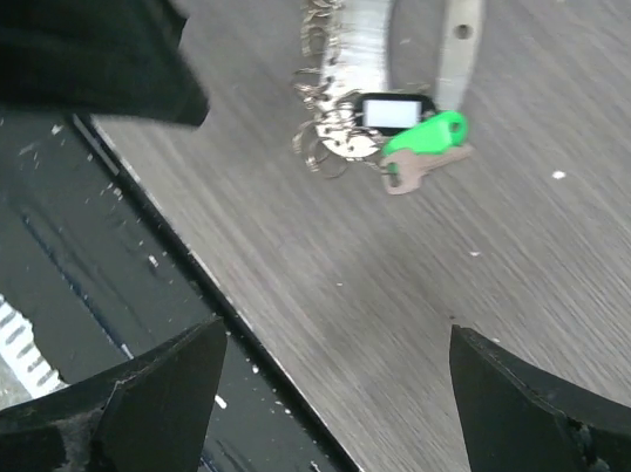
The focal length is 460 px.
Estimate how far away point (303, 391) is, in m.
0.266
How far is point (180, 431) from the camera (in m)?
0.112
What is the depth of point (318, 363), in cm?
26.4
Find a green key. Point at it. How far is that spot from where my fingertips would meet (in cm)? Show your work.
Where the fingertips would meet: pixel (334, 336), depth ≈ 14.9 cm
Green key: pixel (443, 131), depth ≈ 24.4 cm
Forward = object depth - fingertip depth = 24.4 - 14.9 = 9.5 cm
Right of the fingertips ≈ 5.7 cm
Down from the fingertips ≈ -9.7 cm
Distance = √(forward² + right² + down²) = √(9.5² + 5.7² + (-9.7)²) = 14.7 cm
